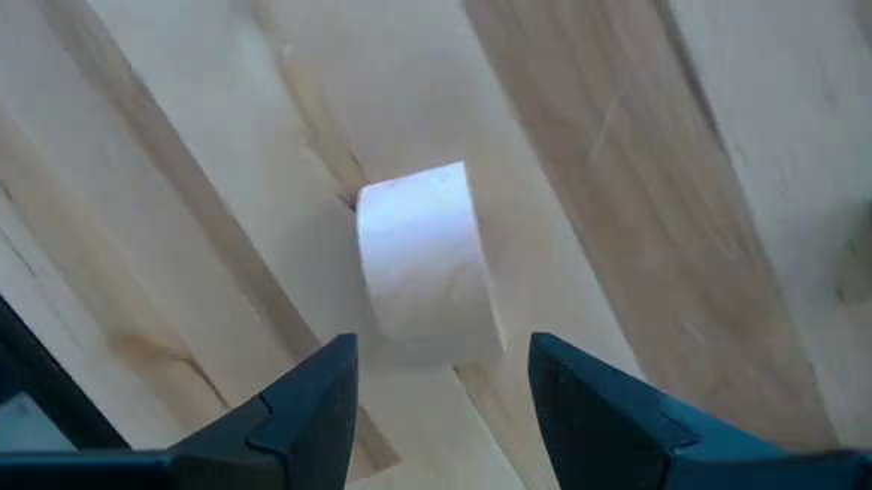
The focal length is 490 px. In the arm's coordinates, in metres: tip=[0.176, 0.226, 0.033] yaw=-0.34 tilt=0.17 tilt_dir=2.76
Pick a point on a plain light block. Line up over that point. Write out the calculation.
Plain light block: at (424, 260)
Going straight down, the gripper lands at: (463, 279)
Offset right in the image ≈ -0.008 m
Offset up in the image ≈ 0.015 m
Image right, in the arm's axes = (cos(yaw), sin(yaw)) = (cos(-0.34), sin(-0.34)) = (0.943, -0.333)
Image up, in the arm's axes = (-sin(yaw), cos(yaw)) = (0.333, 0.943)
Move = offset right × image right + offset up × image up = -0.008 × (0.943, -0.333) + 0.015 × (0.333, 0.943) = (-0.003, 0.017) m
Goal = tip + move = (0.176, 0.226) + (-0.003, 0.017) = (0.173, 0.243) m
Distance to move = √((-0.003)² + 0.017²) = 0.017 m
Lined up already (within 0.02 m)? 0.017 < 0.02, so yes
